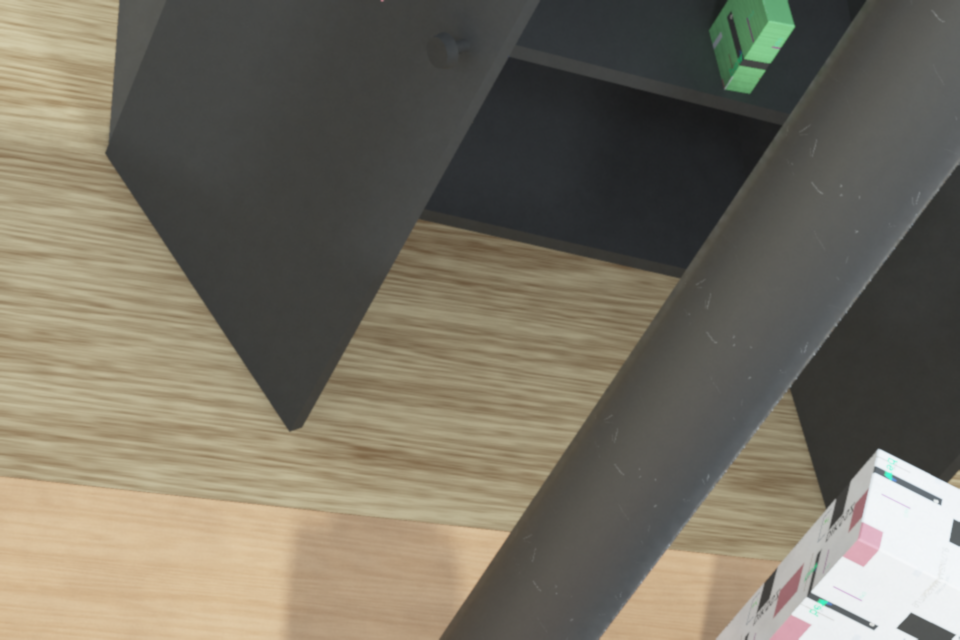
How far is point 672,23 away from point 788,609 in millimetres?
1113

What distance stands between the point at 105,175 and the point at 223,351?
0.21m

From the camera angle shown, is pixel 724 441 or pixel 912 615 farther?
pixel 912 615

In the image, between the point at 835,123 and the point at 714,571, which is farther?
the point at 714,571

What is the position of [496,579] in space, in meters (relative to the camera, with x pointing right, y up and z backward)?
(0.007, -0.109, -1.066)

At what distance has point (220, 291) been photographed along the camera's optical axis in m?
2.24

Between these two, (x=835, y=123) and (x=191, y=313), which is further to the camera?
(x=191, y=313)

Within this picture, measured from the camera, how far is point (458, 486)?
88.72 inches

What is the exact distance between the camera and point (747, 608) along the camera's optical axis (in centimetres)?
141.3

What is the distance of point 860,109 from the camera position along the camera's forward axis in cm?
83.9

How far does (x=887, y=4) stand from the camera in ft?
2.70

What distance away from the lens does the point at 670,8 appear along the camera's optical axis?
2.37 m

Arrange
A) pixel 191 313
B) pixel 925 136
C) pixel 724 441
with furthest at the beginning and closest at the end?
pixel 191 313 > pixel 724 441 > pixel 925 136

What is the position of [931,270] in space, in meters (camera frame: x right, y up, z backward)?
(0.403, 0.044, -2.268)

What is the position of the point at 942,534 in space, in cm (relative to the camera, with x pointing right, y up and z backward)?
(23.5, -10.9, -128.8)

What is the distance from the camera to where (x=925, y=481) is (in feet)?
4.29

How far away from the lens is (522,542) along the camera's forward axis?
1045 mm

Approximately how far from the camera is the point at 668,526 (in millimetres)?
1003

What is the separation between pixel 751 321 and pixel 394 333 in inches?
56.56

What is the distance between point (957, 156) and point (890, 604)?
1.597 feet

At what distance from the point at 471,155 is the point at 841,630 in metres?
1.24

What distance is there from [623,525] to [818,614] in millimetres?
343

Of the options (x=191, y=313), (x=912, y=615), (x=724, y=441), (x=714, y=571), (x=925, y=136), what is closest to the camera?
(x=925, y=136)
